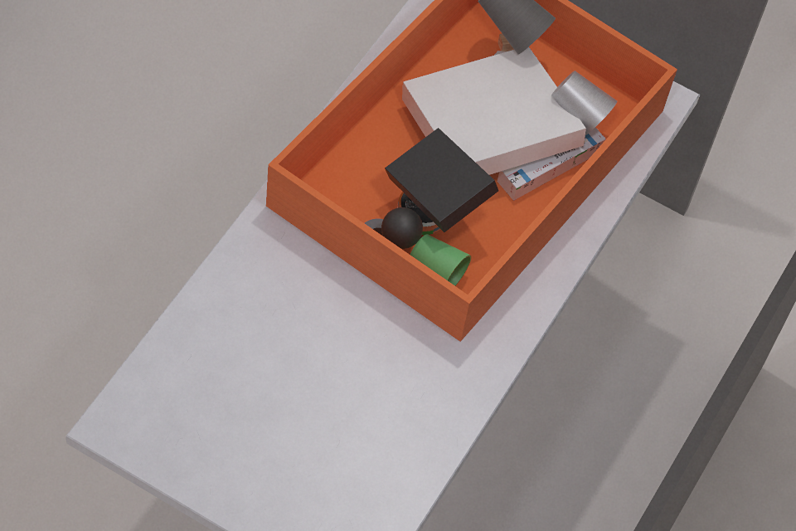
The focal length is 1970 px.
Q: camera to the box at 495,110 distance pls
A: 3.28 m
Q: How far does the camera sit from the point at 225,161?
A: 4.13 m
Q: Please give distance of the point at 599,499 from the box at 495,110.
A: 0.90 m
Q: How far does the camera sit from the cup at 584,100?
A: 3.26 m
